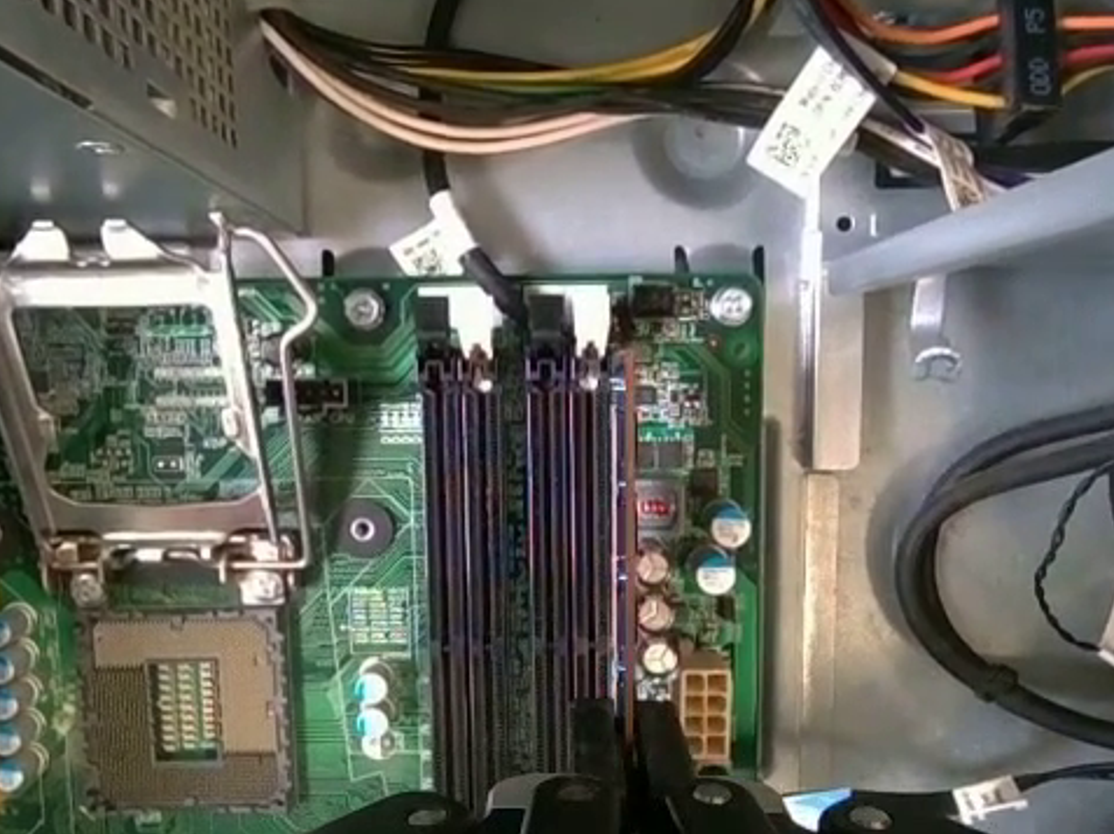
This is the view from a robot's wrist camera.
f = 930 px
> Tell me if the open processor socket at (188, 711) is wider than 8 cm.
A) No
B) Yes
A) No
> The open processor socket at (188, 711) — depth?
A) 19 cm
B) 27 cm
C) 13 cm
A) 19 cm
